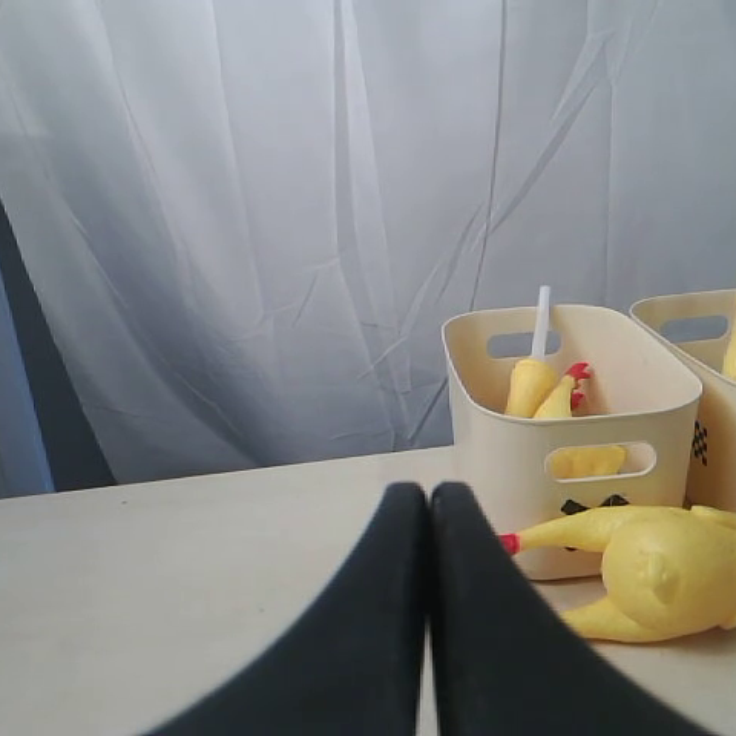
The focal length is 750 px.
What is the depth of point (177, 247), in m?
0.862
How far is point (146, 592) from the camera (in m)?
0.591
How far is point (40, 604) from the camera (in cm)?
58.2
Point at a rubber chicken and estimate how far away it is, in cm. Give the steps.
Position in the image: (703, 568)
Opposite edges: (707, 508), (707, 629)
Apparent span = 629 − 508 = 121 px
Actual span ≈ 7.8 cm
Depth = focal length × actual span ÷ apparent span = 750 × 7.8 ÷ 121 = 48.3 cm
